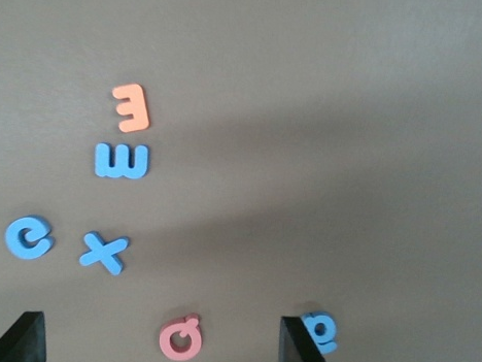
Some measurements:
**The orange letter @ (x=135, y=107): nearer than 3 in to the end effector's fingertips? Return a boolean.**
false

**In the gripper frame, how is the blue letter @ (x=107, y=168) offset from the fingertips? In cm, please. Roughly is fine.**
left: 5 cm, up: 6 cm, forward: 13 cm

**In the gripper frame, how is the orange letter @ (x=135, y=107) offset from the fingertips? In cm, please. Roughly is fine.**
left: 3 cm, up: 10 cm, forward: 12 cm

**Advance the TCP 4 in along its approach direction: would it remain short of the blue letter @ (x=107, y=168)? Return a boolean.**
true

